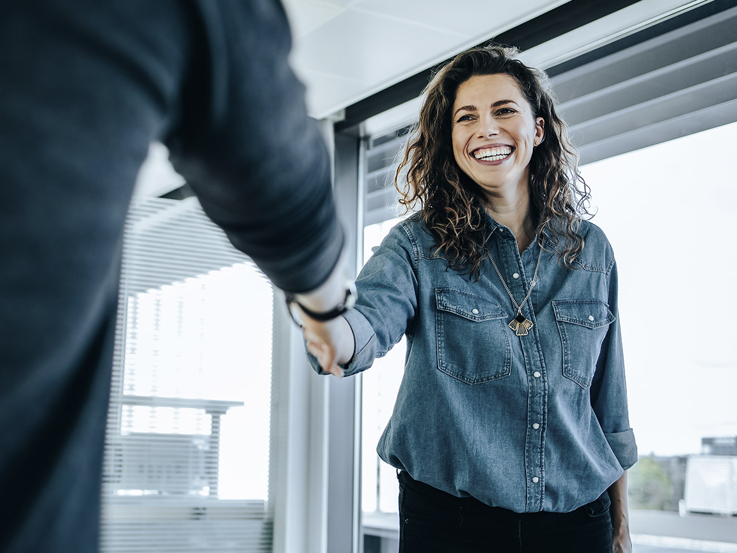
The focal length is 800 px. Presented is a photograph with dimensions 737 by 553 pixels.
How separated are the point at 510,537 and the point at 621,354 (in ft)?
1.85

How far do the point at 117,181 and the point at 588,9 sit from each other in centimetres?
279

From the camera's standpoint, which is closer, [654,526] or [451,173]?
[451,173]

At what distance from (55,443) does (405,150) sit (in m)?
1.78

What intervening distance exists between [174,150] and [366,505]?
3497 millimetres

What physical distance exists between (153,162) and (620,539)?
2869 millimetres

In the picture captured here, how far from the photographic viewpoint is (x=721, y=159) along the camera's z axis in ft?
8.51

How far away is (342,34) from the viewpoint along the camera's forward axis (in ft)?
10.1

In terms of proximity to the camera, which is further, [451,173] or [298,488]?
[298,488]

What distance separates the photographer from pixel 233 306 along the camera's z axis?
154 inches

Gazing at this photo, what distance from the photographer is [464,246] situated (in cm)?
175

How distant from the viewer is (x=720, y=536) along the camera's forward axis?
244cm

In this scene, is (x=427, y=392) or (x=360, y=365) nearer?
(x=360, y=365)

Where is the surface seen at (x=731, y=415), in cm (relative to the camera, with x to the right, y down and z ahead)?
(110, 42, 247)

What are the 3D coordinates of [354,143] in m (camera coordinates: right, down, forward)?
(-0.07, -0.68, 4.08)

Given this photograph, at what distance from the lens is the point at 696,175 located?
2658 mm

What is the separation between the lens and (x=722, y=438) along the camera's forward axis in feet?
8.14

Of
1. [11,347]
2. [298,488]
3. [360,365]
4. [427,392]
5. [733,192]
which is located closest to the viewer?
[11,347]

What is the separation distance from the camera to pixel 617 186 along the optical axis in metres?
2.90

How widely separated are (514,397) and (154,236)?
2539mm

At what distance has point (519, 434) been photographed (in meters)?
1.65

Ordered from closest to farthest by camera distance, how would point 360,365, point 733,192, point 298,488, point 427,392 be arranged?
point 360,365 < point 427,392 < point 733,192 < point 298,488

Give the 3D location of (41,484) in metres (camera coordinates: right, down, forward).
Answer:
(-0.15, 0.10, 0.36)
